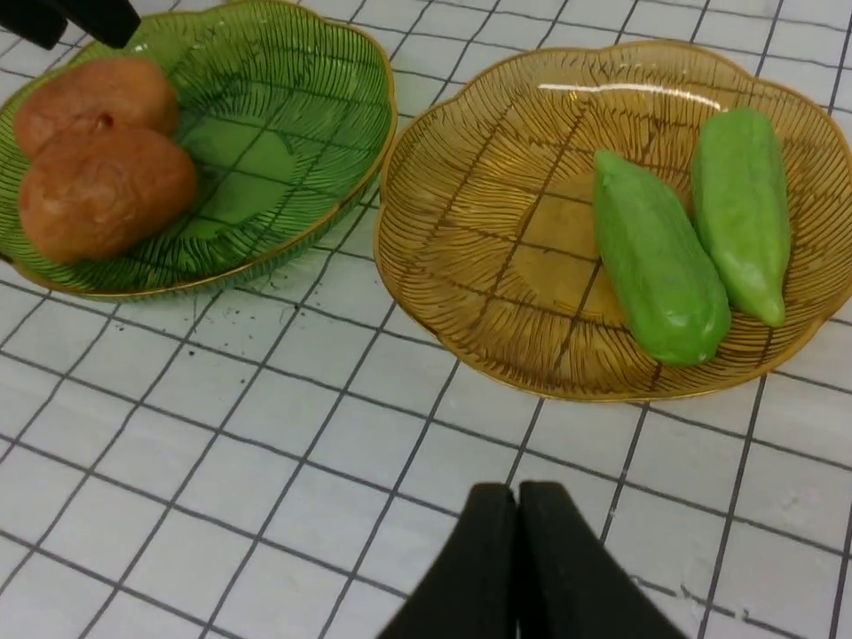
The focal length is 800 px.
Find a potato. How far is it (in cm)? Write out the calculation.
Pixel: (107, 189)
Endpoints: (98, 132), (116, 256)
Apparent size = sqrt((116 - 98)^2 + (256 - 132)^2) = 125 px
Physical size ≈ 6.8 cm
Depth = focal length * physical size / apparent size = 800 * 6.8 / 125 = 43.5 cm
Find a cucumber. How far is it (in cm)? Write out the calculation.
Pixel: (668, 287)
Endpoints: (607, 273), (697, 238)
Apparent size = sqrt((697 - 607)^2 + (273 - 238)^2) = 97 px
Physical size ≈ 4.6 cm
Depth = focal length * physical size / apparent size = 800 * 4.6 / 97 = 37.9 cm
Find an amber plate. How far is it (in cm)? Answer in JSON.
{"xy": [491, 272], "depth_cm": 43.7}
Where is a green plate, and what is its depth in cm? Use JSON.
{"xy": [281, 76], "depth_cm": 54.5}
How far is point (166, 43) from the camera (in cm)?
53.7
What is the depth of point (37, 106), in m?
0.459
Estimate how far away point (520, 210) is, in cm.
46.3
